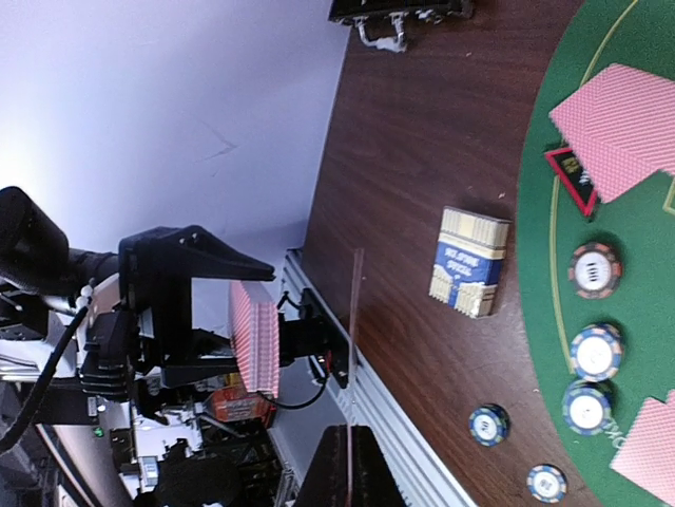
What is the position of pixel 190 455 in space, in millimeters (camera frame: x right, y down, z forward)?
(-1416, 1900, 2750)

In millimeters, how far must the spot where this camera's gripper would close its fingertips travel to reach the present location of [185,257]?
162

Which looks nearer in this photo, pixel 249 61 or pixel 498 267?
pixel 498 267

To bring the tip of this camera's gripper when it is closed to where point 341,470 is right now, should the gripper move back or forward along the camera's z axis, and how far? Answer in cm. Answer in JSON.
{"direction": "back", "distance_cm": 2.2}

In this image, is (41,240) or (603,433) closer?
(41,240)

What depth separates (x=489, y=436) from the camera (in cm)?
28.9

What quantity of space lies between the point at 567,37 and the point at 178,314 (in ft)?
1.252

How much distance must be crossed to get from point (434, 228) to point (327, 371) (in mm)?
331

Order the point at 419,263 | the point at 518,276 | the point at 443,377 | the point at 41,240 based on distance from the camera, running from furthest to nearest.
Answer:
the point at 419,263, the point at 443,377, the point at 518,276, the point at 41,240

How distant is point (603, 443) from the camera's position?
0.644 ft

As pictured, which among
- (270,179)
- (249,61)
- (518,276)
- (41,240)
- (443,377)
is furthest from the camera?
(270,179)

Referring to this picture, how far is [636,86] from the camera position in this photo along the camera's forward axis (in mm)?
172

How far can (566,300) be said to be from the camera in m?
0.239

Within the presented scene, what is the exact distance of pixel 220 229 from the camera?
66.1 cm

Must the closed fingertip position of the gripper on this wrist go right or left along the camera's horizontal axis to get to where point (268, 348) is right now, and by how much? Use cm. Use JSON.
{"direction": "left", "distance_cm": 4.5}

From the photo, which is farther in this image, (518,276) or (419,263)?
(419,263)

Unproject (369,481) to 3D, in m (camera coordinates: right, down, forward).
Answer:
(0.006, 0.048, 0.064)

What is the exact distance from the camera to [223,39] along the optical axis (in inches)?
18.99

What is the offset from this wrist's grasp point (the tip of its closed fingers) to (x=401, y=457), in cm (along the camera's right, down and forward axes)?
(7.6, 21.9, 32.4)

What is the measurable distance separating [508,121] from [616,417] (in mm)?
261

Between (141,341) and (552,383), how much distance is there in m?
0.317

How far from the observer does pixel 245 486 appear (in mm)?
2440

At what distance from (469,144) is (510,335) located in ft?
0.605

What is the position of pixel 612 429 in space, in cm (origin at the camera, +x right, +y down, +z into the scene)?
(20.2, 13.4, 19.2)

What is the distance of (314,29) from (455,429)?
62.2cm

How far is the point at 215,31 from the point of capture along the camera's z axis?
1.544 feet

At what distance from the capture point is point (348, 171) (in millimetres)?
529
